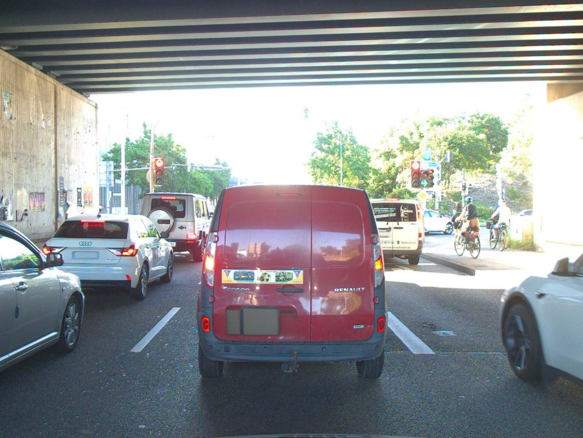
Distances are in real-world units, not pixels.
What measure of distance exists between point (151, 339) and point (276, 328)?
8.88 feet

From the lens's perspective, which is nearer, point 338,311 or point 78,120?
point 338,311

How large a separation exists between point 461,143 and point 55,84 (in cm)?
5800

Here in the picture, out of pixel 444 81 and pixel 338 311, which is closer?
pixel 338 311

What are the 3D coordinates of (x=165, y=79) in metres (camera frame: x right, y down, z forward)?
(-3.78, -3.99, 17.63)

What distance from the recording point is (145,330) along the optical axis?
7676 mm

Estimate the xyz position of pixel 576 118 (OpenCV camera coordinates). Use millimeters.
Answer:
(8315, -2791, 17080)

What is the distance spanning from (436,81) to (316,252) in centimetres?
1465

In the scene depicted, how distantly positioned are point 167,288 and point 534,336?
306 inches

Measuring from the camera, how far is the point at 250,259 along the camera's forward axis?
16.6ft

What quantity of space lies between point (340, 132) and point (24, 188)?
5963cm

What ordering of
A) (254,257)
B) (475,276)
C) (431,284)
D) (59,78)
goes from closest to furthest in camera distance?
1. (254,257)
2. (431,284)
3. (475,276)
4. (59,78)

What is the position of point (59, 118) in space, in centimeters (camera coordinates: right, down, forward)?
(-657, -271, 1670)

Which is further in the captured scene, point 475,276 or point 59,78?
point 59,78

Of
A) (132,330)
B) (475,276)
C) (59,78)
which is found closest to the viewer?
(132,330)

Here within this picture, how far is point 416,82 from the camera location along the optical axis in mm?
18478

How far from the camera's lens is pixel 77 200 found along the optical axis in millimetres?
18023

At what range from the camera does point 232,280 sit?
5107 mm

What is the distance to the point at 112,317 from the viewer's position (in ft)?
27.9

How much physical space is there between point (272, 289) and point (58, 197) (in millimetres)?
13161

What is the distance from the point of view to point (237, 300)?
507cm

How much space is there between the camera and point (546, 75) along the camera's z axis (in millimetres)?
17138

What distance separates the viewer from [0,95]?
13142 mm
